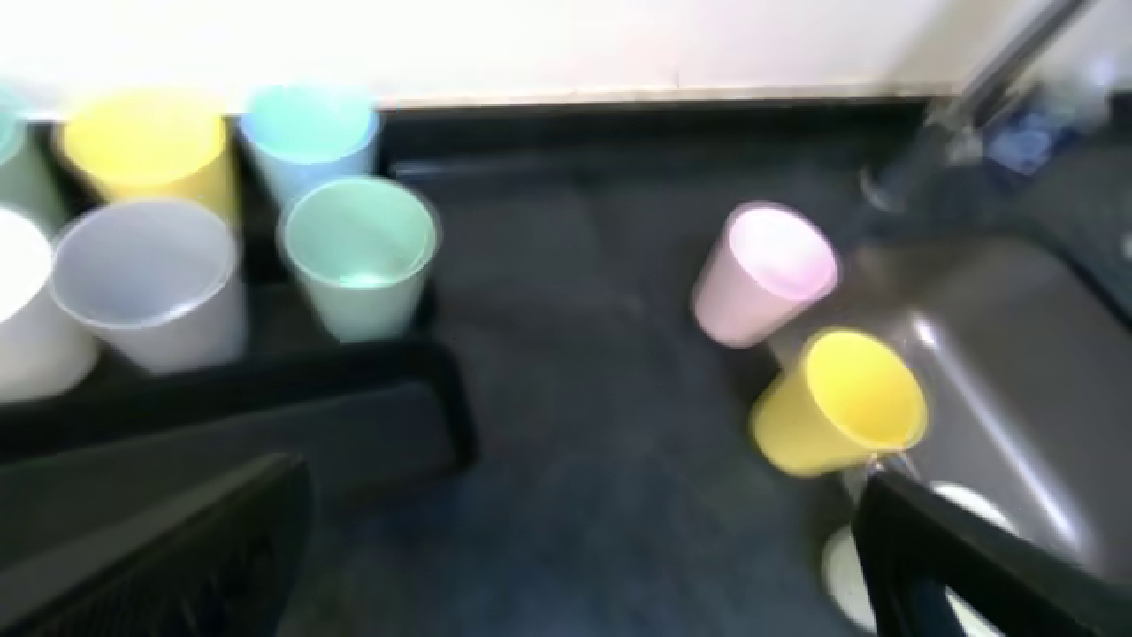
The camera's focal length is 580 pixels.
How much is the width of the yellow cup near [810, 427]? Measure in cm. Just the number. 10.6
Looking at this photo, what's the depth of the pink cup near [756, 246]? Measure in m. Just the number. 0.424
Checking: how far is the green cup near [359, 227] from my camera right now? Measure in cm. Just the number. 34.9
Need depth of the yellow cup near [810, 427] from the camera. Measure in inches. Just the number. 13.6
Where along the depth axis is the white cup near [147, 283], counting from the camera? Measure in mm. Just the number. 307
